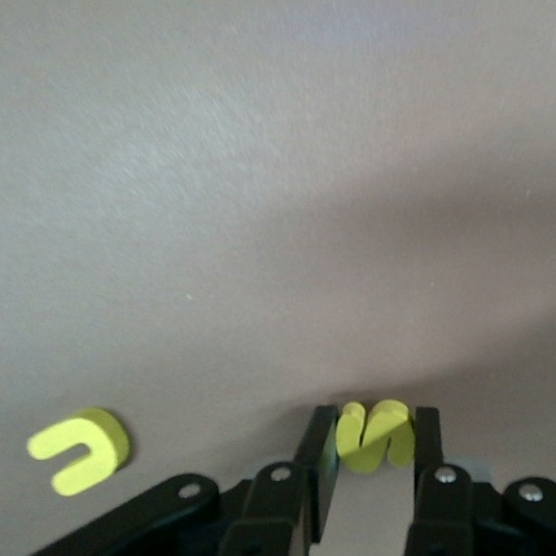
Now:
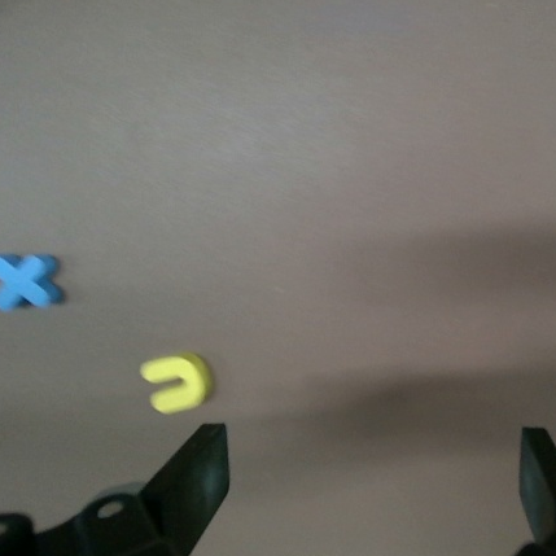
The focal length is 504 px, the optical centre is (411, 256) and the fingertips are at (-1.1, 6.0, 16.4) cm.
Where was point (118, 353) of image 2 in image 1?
out of view
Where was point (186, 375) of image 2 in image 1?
[90, 439]
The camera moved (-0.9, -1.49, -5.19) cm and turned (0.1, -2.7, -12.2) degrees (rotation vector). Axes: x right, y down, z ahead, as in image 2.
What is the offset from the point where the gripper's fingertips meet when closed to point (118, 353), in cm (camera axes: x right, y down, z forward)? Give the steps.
In image 1: out of view, so can't triangulate
Depth ≈ 22.6 cm
Right of the camera ≈ -13.3 cm
Down from the camera ≈ 4.4 cm
Offset = (right, down, depth) − fingertips = (-13.3, 4.4, 22.6) − (-1.1, 6.0, 16.4) = (-12.2, -1.6, 6.2) cm
Would the fingertips close on that exact spot? no
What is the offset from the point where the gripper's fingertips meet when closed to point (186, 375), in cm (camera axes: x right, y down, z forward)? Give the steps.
In image 1: (90, 439)
Lens distortion: small
Corrected for the turn = (90, 439) rotated by (-0.1, 2.7, 12.2) degrees = (92, 367)
Shift in x = 92 − 186 = -94 px
Pixels from centre = 92 − 411 = -319 px
Depth = (focal length × move right − pixels from centre × move ahead) / shift = (504 × (-0.9) − (-319) × (-5.19)) / (-94) = (-453.6 − 1655.61) / (-94) = -2109.21 / (-94) = 22.4 cm
Right of the camera = (x − centre x) × depth / focal length = (186 − 411) × 22.4 / 504 = -10.0 cm
Down from the camera = (y − centre y) × depth / focal length = (375 − 256) × 22.4 / 504 = 5.3 cm
Offset = (right, down, depth) − fingertips = (-10.0, 5.3, 22.4) − (-1.1, 6.0, 16.4) = (-8.9, -0.7, 6.0) cm
Would the fingertips close on that exact spot? no
